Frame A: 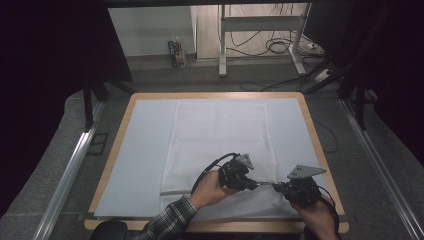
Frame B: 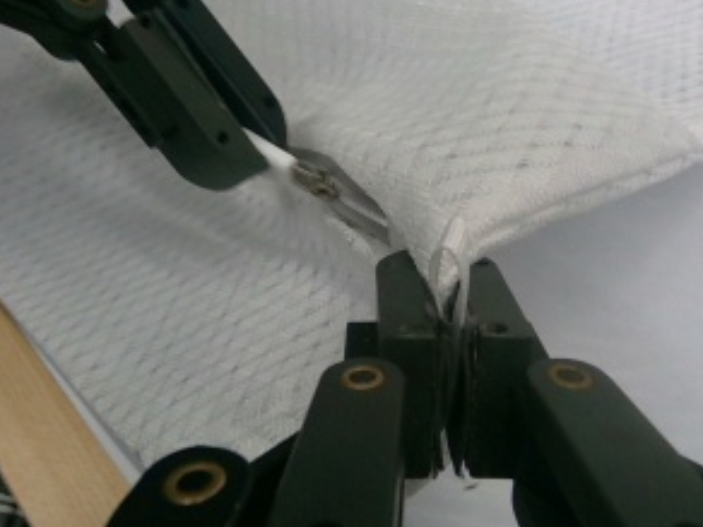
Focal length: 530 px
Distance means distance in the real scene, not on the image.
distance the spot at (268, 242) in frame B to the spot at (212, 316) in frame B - 3cm
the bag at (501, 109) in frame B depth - 14cm
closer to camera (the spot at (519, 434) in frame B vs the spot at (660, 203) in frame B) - The spot at (519, 434) in frame B
